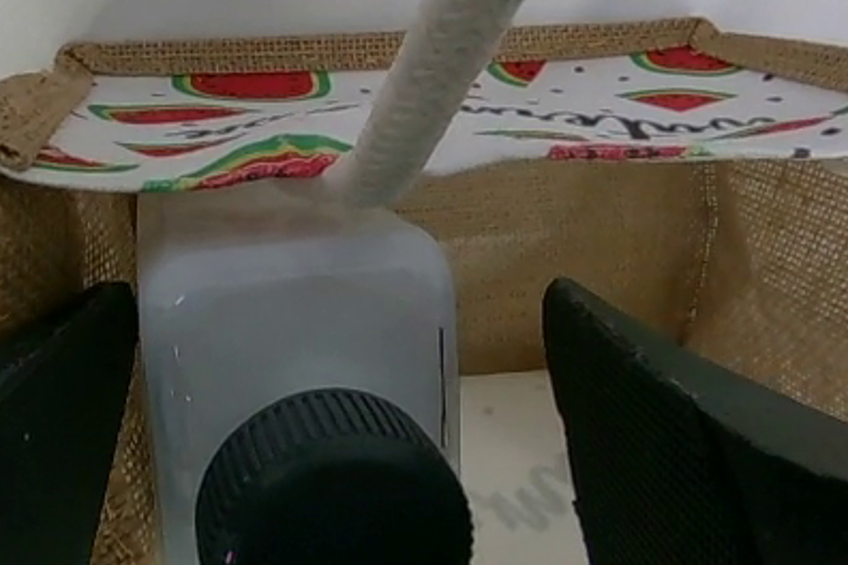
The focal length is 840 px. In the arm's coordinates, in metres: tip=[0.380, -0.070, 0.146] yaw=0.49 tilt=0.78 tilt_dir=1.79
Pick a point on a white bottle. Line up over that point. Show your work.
White bottle: at (298, 330)
Going straight down, the gripper lands at: (331, 301)
Offset right in the image ≈ -0.012 m
Offset up in the image ≈ 0.003 m
Image right, in the arm's axes = (cos(yaw), sin(yaw)) = (cos(0.49), sin(0.49)) = (0.882, 0.471)
Image up, in the arm's axes = (-sin(yaw), cos(yaw)) = (-0.471, 0.882)
Move = offset right * image right + offset up * image up = -0.012 * (0.882, 0.471) + 0.003 * (-0.471, 0.882) = (-0.012, -0.003) m
New position = tip + move = (0.380, -0.070) + (-0.012, -0.003) = (0.368, -0.073) m
Distance to move = sqrt((-0.012)^2 + (-0.003)^2) = 0.012 m
Lined up to begin with (within 0.02 m)? 0.012 < 0.02, so yes
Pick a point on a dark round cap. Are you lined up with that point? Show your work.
Dark round cap: at (330, 508)
Going straight down, the gripper lands at: (331, 301)
Offset right in the image ≈ -0.012 m
Offset up in the image ≈ -0.015 m
Image right, in the arm's axes = (cos(yaw), sin(yaw)) = (cos(0.49), sin(0.49)) = (0.882, 0.471)
Image up, in the arm's axes = (-sin(yaw), cos(yaw)) = (-0.471, 0.882)
Move = offset right * image right + offset up * image up = -0.012 * (0.882, 0.471) + (-0.015) * (-0.471, 0.882) = (-0.004, -0.019) m
New position = tip + move = (0.380, -0.070) + (-0.004, -0.019) = (0.376, -0.089) m
Distance to move = sqrt((-0.004)^2 + (-0.019)^2) = 0.019 m
Lined up (within 0.02 m)? 0.019 < 0.02, so yes
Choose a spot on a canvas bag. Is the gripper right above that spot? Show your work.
Canvas bag: at (836, 283)
Going straight down, the gripper lands at: (331, 301)
Offset right in the image ≈ 0.140 m
Offset up in the image ≈ -0.012 m (measured in the arm's xy plane; from this camera angle, the point appears above the landing spot)
Image right, in the arm's axes = (cos(yaw), sin(yaw)) = (cos(0.49), sin(0.49)) = (0.882, 0.471)
Image up, in the arm's axes = (-sin(yaw), cos(yaw)) = (-0.471, 0.882)
Move = offset right * image right + offset up * image up = 0.140 * (0.882, 0.471) + (-0.012) * (-0.471, 0.882) = (0.129, 0.055) m
New position = tip + move = (0.380, -0.070) + (0.129, 0.055) = (0.509, -0.015) m
Distance to move = sqrt(0.129^2 + 0.055^2) = 0.140 m
Lined up (within 0.02 m)? 0.140 >= 0.02, so no
